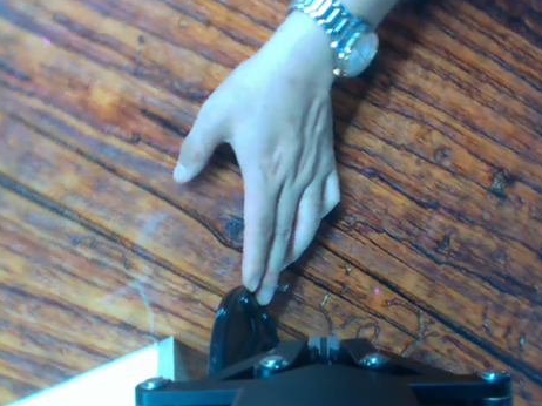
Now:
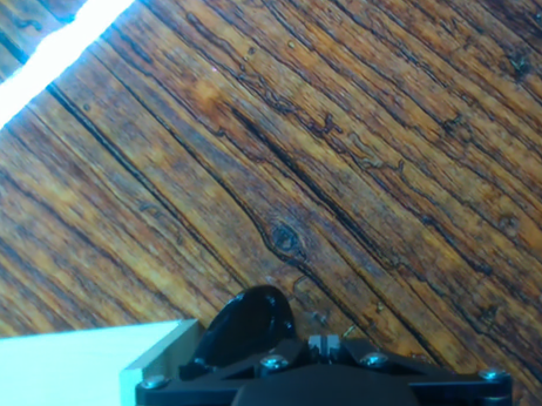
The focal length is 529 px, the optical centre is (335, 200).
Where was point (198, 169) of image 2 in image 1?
[123, 184]
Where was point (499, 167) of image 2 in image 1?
[422, 104]
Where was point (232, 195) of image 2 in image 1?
[169, 201]
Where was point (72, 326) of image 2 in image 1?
[38, 387]
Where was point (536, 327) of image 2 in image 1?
[486, 243]
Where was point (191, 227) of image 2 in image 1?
[135, 246]
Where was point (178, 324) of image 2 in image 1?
[157, 346]
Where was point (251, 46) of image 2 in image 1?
[139, 35]
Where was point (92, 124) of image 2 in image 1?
out of view
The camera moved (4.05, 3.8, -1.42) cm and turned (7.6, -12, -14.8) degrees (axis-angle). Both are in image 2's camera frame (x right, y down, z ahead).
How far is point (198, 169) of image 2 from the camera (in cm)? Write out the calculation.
Same point in image 1: (123, 184)
Lens distortion: small
With the camera's turn undone = (123, 184) rotated by (-7.6, 12, 14.8) degrees = (244, 216)
Parallax in y = 216 - 169 = 47 px
Pixels from centre = 216 - 200 = 16 px
Depth = (focal length * move down - pixels from centre * move ahead) / parallax = (529 * 3.8 - 16 * (-1.42)) / 47 = (2010.2 - (-22.72)) / 47 = 2032.92 / 47 = 43.3 cm
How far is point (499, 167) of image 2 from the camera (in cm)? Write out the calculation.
Same point in image 1: (422, 104)
Lens distortion: small
With the camera's turn undone = (422, 104) rotated by (-7.6, 12, 14.8) degrees = (553, 212)
Parallax in x = 553 - 499 = 54 px
Pixels from centre = 553 - 335 = 218 px
Depth = (focal length * move right - pixels from centre * move ahead) / parallax = (529 * 4.05 - 218 * (-1.42)) / 54 = (2142.45 - (-309.56)) / 54 = 2452.01 / 54 = 45.4 cm
